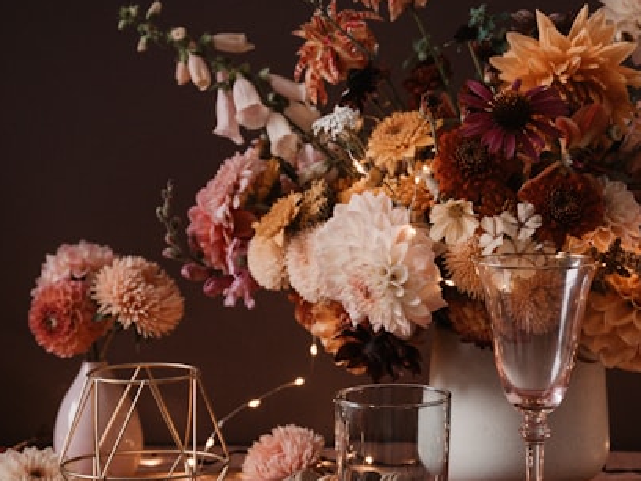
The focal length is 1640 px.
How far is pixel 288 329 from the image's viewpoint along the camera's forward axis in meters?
1.90

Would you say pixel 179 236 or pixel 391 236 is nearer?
pixel 391 236

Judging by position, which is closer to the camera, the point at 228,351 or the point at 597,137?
the point at 597,137

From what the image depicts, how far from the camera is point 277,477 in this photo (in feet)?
4.95

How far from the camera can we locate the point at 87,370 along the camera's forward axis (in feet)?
5.22

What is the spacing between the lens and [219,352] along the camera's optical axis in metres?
1.91

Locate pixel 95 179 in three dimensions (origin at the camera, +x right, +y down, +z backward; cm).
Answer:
(-26, -7, -189)

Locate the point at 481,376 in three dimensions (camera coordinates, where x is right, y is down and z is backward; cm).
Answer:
(14, 12, -146)

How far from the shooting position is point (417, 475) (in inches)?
49.3

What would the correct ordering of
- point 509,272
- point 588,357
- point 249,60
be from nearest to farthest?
1. point 509,272
2. point 588,357
3. point 249,60

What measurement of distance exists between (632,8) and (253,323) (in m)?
0.67

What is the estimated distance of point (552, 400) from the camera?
127 centimetres

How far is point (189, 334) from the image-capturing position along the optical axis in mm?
1908

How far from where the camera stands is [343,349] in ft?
4.92

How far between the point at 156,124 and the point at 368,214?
0.54 metres

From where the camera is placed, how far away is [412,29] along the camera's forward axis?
1.84 m

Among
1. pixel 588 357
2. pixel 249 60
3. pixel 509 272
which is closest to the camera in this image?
pixel 509 272

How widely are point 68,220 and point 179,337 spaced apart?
0.18 meters

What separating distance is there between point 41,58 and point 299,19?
30cm

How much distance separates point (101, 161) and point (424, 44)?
1.88 ft

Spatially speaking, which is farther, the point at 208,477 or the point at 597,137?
the point at 208,477

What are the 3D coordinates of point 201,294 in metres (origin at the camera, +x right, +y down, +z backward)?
(-0.14, 0.06, -1.91)

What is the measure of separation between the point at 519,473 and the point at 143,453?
37 centimetres
